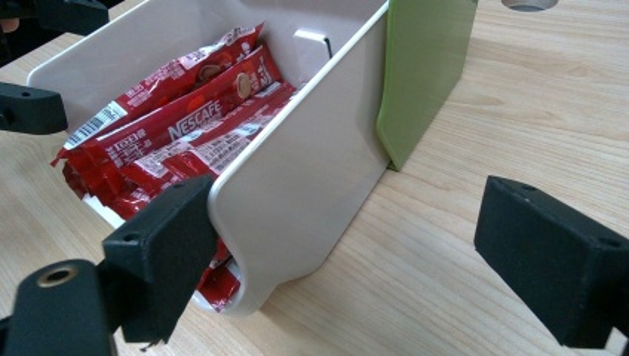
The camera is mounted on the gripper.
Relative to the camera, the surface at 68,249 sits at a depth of 223 millimetres.
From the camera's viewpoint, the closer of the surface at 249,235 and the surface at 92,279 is the surface at 92,279.
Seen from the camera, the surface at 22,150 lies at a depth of 306 millimetres.
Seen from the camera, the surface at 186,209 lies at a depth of 74 millimetres.
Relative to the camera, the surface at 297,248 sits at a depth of 148 millimetres.
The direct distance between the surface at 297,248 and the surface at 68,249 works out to 180 millimetres.
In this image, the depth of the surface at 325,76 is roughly 96 millimetres.
